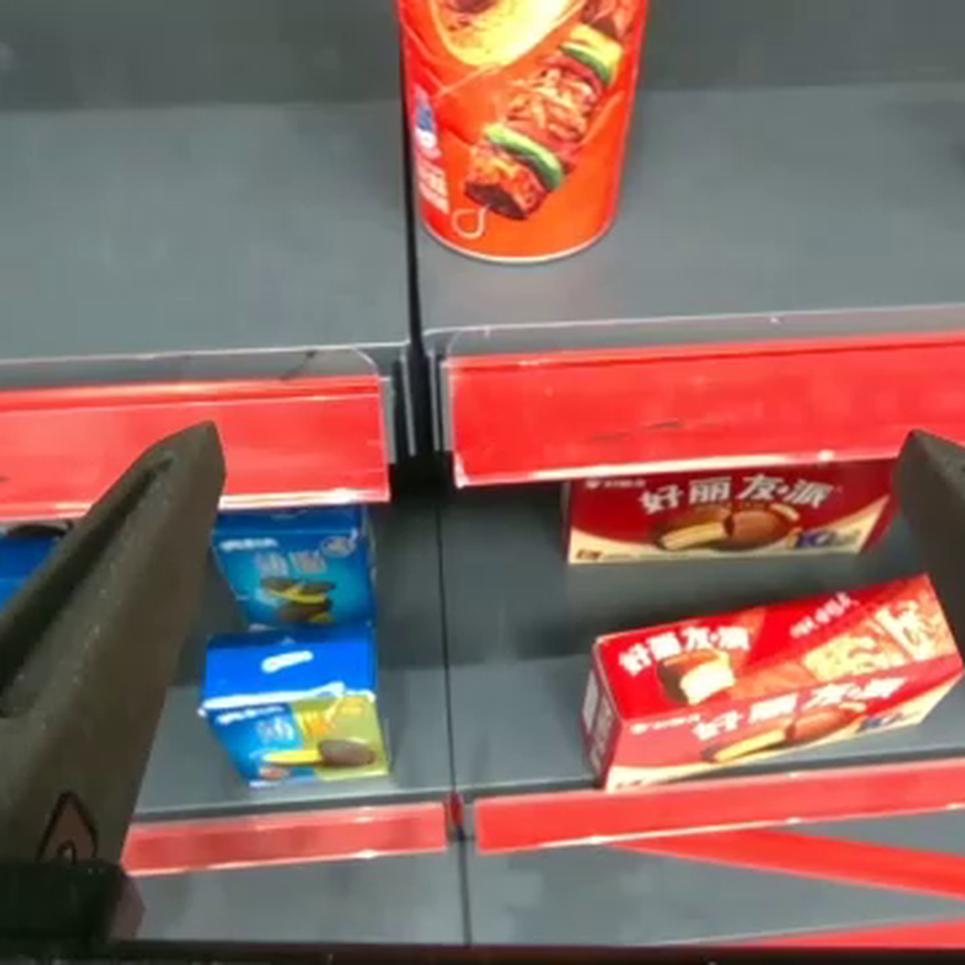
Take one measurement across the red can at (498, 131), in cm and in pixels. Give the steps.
Actual size ≈ 6.9 cm
Edges: (411, 131), (628, 131)
Size in the image = 628 - 411 = 217 px
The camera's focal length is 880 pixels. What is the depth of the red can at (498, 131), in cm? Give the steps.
Depth = focal length × actual size / size in the image = 880 × 6.9 / 217 = 28.0 cm
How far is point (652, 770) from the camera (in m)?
0.60
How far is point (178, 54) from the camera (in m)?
0.37
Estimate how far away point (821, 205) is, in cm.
32.1
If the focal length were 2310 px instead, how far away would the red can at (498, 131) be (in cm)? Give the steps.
Depth = focal length × actual size / size in the image = 2310 × 6.9 / 217 = 73.5 cm
